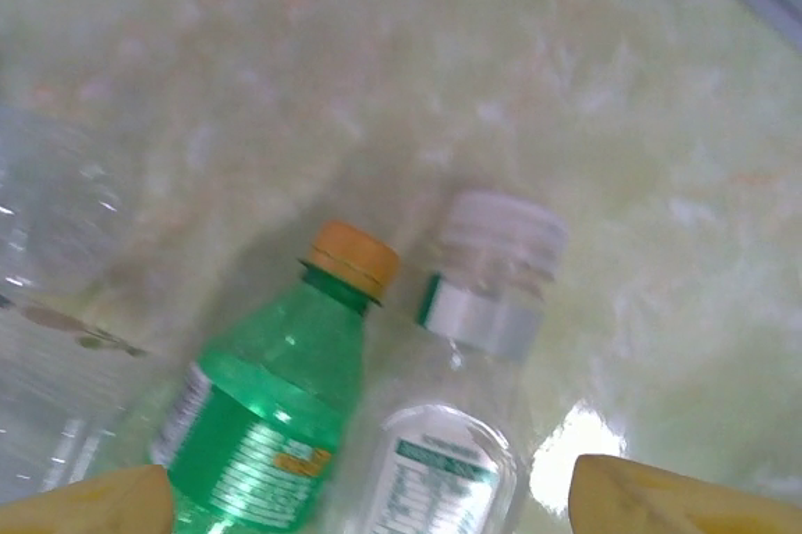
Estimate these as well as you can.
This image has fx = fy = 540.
Query: Is the barcode inside the sphere of radius 6cm centered on the gripper fingertips? Answer in JSON.
Result: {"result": false}
Query: Does a move to the right take the gripper away from the green bottle? Answer in JSON.
Result: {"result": true}
Query: To get to the barcode in this view, which way must the orange cap seen at [346, 251] slide, left or right? Answer in JSON.
Result: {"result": "left"}
Query: If you start at the green bottle and move toward the orange cap seen at [346, 251] in the picture, do you go down or up? Answer in JSON.
Result: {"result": "up"}
